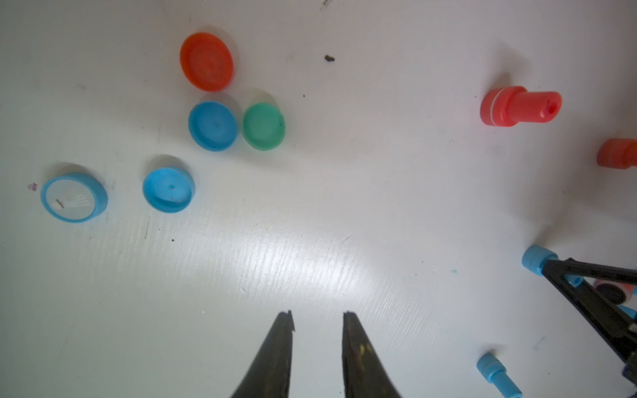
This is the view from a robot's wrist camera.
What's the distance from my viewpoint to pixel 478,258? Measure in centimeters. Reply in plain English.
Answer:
The distance between the lens and pixel 478,258 is 22cm.
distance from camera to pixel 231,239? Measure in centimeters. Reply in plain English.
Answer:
Looking through the camera, pixel 231,239 is about 16cm away.
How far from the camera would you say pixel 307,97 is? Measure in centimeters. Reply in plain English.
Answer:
Relative to the camera, pixel 307,97 sits at a depth of 14cm.
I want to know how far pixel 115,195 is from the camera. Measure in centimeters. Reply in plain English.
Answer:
Relative to the camera, pixel 115,195 sits at a depth of 13cm.
